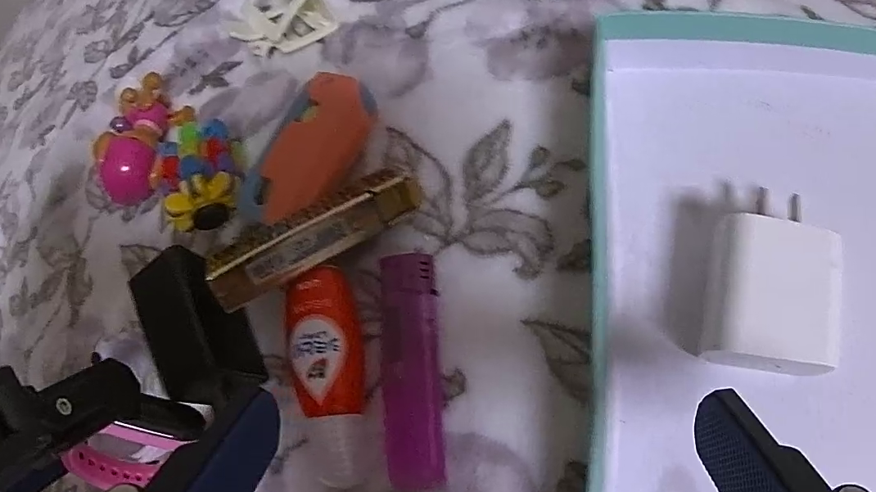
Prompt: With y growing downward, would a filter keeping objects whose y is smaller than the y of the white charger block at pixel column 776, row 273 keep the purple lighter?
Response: no

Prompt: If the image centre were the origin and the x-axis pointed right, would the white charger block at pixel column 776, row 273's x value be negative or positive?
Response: positive

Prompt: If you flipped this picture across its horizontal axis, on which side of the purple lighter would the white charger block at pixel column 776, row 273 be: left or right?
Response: right

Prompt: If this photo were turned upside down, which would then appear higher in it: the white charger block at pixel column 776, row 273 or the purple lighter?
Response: the purple lighter

